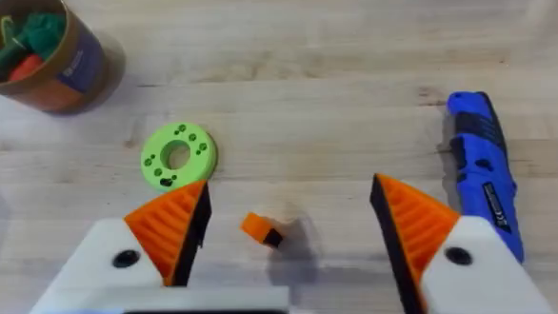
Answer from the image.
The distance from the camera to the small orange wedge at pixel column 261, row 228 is 12.4 in.
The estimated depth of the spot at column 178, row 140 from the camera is 16.7 in.
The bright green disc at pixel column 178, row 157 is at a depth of 17.1 in.
